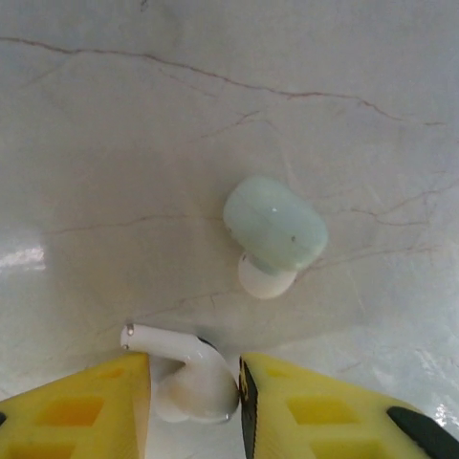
Sweeping your gaze down the frame from its upper edge, which would you notice first, the pale green earbud located at [274, 229] or the white earbud located at [195, 384]? the pale green earbud
Pushing the white earbud located at [195, 384] in a straight line until it touches the pale green earbud located at [274, 229]: which way does the white earbud located at [195, 384] travel in the camera's view, left or right? right
If this image were a map with north pointing down, which of the pale green earbud located at [274, 229] or the white earbud located at [195, 384] would lie further north? the white earbud
